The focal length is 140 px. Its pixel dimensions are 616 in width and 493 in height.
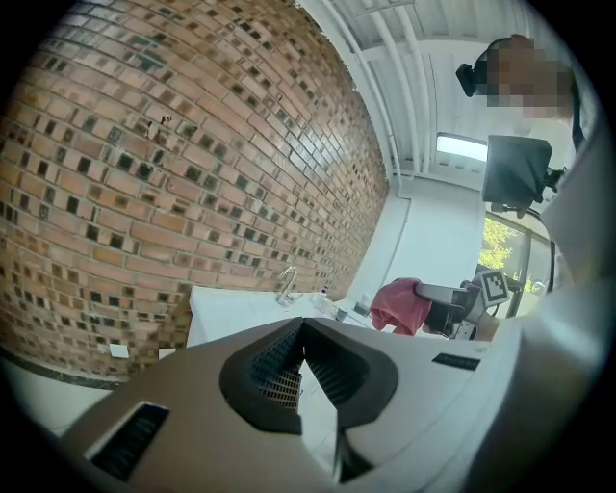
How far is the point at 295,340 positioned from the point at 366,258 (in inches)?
80.64

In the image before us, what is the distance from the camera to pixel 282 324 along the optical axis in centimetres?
9.2

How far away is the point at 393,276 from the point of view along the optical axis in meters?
1.682

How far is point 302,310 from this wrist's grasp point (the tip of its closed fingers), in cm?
91.8

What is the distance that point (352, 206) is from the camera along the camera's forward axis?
1248 mm

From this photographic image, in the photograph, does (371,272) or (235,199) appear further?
(371,272)

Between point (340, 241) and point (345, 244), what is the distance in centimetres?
12.8

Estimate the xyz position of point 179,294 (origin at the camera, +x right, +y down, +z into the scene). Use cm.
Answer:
(-51.6, 21.2, 46.8)

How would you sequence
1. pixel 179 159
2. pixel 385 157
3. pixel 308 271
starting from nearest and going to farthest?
1. pixel 179 159
2. pixel 308 271
3. pixel 385 157

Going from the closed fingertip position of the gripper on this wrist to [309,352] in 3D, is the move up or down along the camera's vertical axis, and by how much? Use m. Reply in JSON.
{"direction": "down", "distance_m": 0.029}

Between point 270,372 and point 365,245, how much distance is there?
194.4cm

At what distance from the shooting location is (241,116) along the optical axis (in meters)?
0.418

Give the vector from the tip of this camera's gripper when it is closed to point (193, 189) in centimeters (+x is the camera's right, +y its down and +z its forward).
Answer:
(-39.1, -23.8, 30.2)

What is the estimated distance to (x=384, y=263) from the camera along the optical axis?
1.787m

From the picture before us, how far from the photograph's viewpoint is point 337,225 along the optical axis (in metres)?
1.157

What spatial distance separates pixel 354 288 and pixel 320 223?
1340 mm

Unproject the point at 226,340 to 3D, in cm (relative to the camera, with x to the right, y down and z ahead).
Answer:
(-4.4, 5.4, 6.6)

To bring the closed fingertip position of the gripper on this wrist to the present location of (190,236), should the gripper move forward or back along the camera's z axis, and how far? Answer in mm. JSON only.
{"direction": "forward", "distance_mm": 342}

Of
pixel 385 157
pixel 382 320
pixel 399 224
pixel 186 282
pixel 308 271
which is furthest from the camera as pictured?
pixel 399 224

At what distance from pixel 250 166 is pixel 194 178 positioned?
8.69 inches

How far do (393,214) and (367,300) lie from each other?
4.115ft

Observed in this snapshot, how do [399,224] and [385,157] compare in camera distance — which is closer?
[385,157]

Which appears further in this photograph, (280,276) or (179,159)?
(280,276)

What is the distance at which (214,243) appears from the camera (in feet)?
1.732

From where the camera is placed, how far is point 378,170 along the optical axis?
1.469m

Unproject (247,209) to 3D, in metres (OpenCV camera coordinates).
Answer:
(-0.245, -0.143, 0.588)

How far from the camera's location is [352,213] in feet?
4.239
